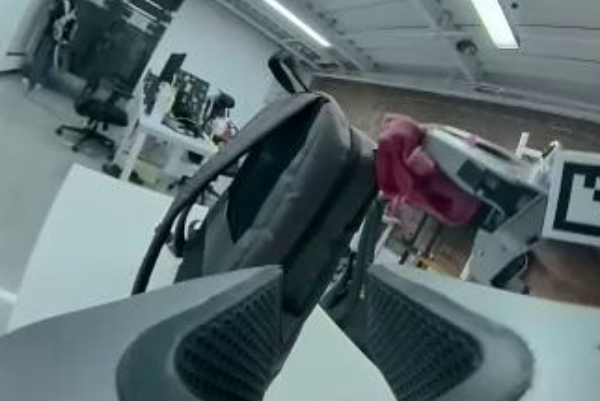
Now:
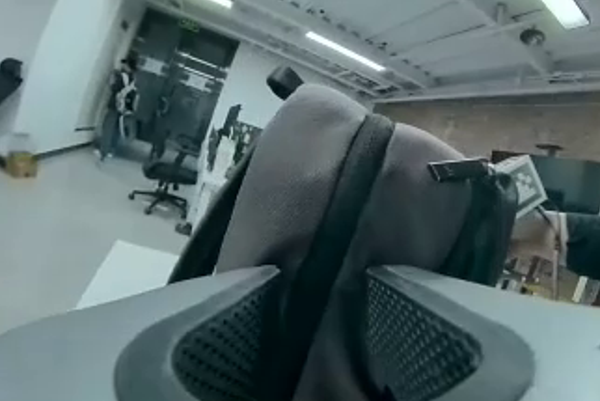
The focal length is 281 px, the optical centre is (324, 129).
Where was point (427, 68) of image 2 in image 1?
[369, 52]
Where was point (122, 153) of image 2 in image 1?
[51, 85]
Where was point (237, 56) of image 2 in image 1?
[186, 2]
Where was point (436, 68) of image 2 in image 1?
[378, 54]
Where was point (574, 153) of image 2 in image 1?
hidden
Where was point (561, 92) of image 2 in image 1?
[483, 100]
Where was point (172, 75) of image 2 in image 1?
[114, 9]
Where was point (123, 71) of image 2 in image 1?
out of view
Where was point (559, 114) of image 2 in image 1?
[477, 119]
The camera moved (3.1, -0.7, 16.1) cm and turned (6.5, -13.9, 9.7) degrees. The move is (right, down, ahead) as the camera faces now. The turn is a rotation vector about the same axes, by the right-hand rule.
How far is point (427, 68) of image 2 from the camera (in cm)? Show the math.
Match in image 1: (369, 52)
Lens distortion: small
Corrected for the turn = (369, 52) rotated by (-6.5, 13.9, -9.7) degrees = (429, 69)
Shift in x = 429 − 427 = 2 px, too small to triangulate
Estimated depth ≈ 433.0 cm
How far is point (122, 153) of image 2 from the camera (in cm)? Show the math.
Match in image 1: (51, 85)
Lens distortion: too large to triangulate
Estimated depth ≈ 409.1 cm
